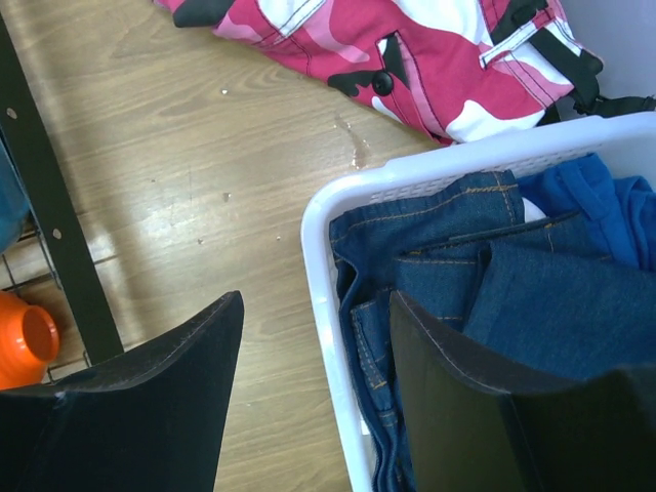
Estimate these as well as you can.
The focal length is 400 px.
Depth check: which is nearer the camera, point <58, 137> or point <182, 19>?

Point <182, 19>

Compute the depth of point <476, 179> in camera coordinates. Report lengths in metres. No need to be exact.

0.26 m

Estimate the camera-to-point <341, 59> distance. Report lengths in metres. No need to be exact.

0.32 m

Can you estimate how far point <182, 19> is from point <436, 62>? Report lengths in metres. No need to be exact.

0.19 m

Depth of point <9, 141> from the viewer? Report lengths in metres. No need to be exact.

0.29 m

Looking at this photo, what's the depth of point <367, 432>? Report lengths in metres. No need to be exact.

0.28 m

